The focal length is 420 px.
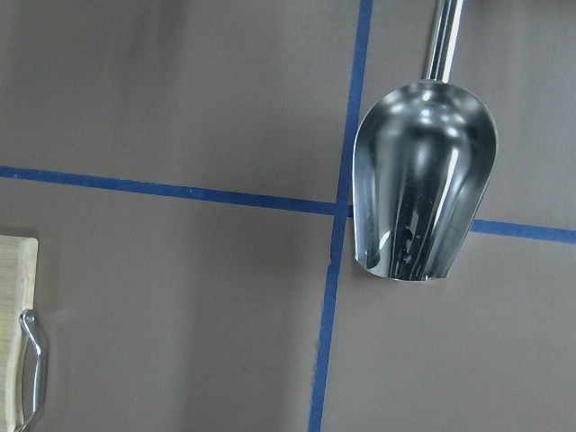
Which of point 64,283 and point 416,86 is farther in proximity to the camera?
point 64,283

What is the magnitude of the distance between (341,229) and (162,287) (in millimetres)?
159

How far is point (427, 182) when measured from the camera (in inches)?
11.82

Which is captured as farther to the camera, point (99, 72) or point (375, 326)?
point (99, 72)

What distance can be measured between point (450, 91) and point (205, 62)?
0.650ft

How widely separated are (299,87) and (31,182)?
0.818ft

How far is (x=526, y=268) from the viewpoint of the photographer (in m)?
0.322

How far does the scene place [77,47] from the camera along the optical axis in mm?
365

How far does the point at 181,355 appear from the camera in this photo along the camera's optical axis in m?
0.351

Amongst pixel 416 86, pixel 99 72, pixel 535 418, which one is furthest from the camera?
pixel 99 72

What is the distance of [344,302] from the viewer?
337mm

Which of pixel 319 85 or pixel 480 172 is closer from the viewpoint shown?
pixel 480 172

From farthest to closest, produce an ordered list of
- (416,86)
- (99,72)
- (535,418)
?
(99,72), (535,418), (416,86)

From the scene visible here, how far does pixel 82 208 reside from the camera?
1.189ft

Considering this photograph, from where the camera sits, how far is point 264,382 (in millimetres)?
343

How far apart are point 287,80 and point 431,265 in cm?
18.7

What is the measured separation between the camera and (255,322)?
34.4 centimetres

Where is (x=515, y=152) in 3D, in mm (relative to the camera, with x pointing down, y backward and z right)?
(-48, -323, 176)

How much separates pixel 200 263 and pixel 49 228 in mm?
140

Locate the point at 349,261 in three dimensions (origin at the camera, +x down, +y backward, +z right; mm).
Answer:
(38, -337, 49)

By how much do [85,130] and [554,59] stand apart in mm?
389

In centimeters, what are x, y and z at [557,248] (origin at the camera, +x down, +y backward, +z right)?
(2.6, -31.9, 20.6)

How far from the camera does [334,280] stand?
33.8 centimetres
